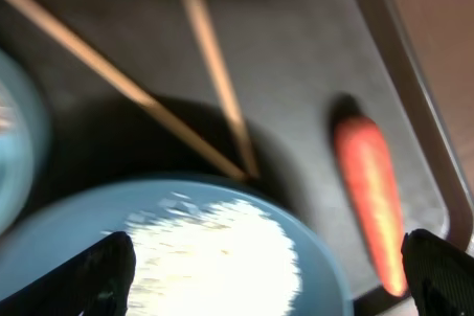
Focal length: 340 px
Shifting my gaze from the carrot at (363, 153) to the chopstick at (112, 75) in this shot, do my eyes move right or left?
left
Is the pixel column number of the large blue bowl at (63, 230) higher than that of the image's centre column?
no
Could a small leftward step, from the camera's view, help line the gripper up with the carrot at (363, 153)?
no
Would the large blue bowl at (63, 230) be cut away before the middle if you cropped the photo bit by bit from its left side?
yes
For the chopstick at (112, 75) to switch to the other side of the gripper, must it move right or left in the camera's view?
right
